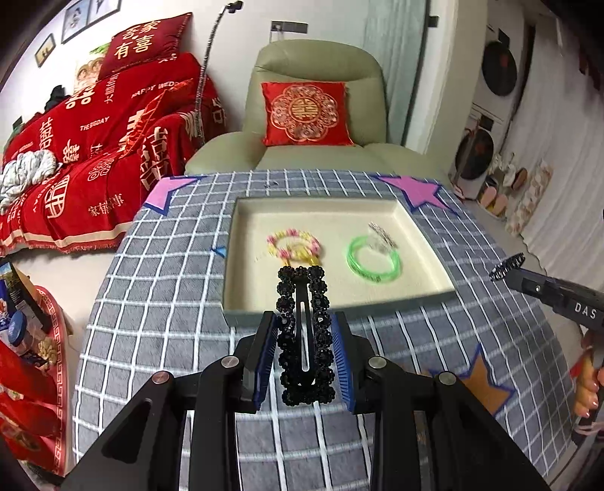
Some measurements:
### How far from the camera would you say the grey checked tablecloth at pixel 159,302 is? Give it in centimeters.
Roughly 24.5 cm.

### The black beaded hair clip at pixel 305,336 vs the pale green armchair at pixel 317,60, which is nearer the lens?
The black beaded hair clip.

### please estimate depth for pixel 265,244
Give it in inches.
Roughly 13.0 in.

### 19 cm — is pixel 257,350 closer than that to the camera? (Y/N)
Y.

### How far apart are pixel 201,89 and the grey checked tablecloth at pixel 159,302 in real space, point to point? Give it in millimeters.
Roughly 858 mm.

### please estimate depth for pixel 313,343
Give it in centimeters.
Roughly 11.6 cm.

